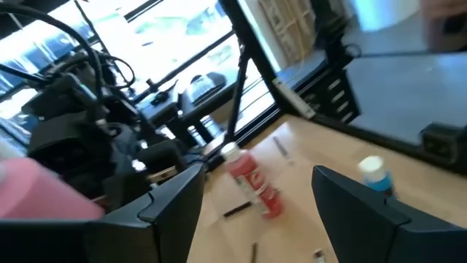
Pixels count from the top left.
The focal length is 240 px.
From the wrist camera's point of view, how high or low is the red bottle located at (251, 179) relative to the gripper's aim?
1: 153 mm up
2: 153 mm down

2: 153 mm down

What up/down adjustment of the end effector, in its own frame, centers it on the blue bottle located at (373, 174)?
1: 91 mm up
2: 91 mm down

2: 91 mm down

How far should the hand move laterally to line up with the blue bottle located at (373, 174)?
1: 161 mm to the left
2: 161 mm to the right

2: 161 mm to the right

